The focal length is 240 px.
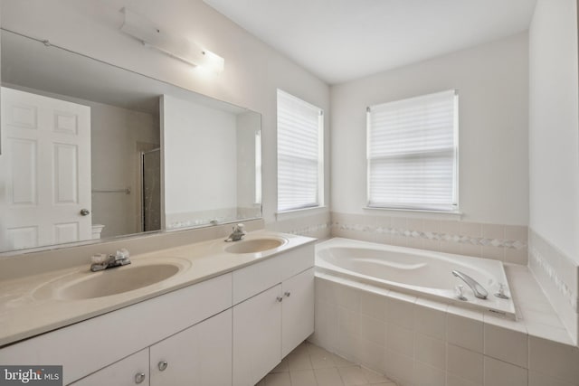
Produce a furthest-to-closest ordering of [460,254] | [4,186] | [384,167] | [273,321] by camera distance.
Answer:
[384,167]
[460,254]
[273,321]
[4,186]

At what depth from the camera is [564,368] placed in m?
1.07

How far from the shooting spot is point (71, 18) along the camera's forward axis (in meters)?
1.13

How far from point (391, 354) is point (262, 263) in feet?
3.39

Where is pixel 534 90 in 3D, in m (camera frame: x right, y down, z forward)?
(1.86, -0.78, 1.81)

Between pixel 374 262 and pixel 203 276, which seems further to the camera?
pixel 374 262

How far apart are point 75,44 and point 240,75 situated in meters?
1.03

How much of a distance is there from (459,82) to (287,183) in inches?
73.8

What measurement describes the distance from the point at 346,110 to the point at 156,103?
214 centimetres

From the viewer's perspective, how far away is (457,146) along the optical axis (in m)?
2.26

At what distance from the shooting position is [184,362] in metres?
0.98

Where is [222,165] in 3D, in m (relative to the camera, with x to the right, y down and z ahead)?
(-0.52, -0.21, 1.84)

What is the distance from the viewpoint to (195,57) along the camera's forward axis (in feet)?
5.08

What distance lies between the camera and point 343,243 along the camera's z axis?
2703mm

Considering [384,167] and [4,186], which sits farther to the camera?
[384,167]

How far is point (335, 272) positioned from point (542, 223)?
56.4 inches

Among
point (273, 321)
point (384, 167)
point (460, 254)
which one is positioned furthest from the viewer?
point (384, 167)

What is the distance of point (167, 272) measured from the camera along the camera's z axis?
119 centimetres

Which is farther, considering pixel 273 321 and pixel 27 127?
pixel 273 321

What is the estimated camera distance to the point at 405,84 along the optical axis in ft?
8.22

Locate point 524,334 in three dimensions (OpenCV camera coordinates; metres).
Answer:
(1.14, 0.68, 1.15)

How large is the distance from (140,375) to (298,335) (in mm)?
1081

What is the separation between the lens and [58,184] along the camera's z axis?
1.07 meters
